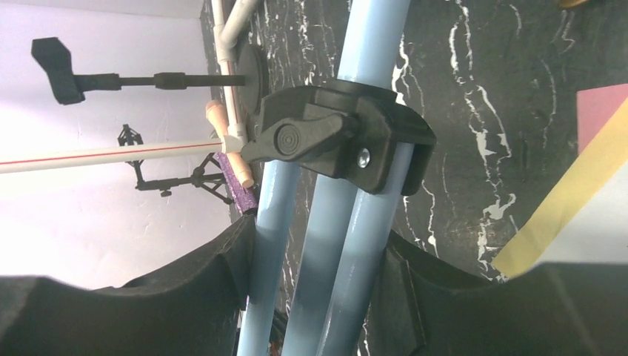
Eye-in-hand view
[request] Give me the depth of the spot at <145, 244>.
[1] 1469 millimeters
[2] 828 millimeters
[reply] 2
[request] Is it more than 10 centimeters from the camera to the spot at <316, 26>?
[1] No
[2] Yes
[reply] 2
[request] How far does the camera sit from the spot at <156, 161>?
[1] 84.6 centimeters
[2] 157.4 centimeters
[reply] 1
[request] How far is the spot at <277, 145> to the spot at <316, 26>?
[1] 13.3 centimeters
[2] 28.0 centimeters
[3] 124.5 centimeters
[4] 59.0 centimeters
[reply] 2
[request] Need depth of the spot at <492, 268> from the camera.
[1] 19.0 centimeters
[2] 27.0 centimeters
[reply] 1
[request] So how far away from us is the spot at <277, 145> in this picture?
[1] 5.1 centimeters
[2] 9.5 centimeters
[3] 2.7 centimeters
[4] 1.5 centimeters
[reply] 2
